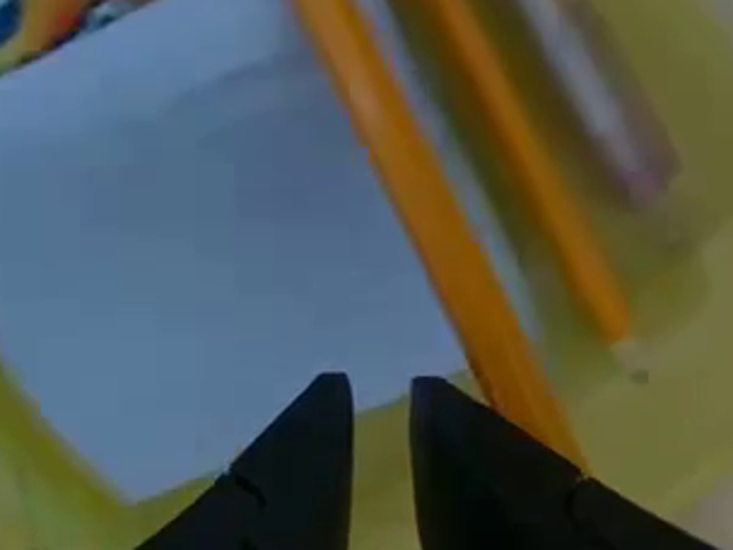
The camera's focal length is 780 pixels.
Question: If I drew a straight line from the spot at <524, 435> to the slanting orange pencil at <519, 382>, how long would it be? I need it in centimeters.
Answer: Somewhere around 2.0 centimeters.

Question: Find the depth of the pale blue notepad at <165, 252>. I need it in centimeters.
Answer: I'd estimate 11.9 centimeters.

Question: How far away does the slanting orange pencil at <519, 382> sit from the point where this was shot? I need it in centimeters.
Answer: It's roughly 10.4 centimeters from the lens.

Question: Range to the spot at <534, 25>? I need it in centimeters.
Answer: That's 14.7 centimeters.

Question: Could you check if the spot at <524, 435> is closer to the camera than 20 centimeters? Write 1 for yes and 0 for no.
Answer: 1

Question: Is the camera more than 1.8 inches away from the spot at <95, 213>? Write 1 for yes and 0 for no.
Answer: 1

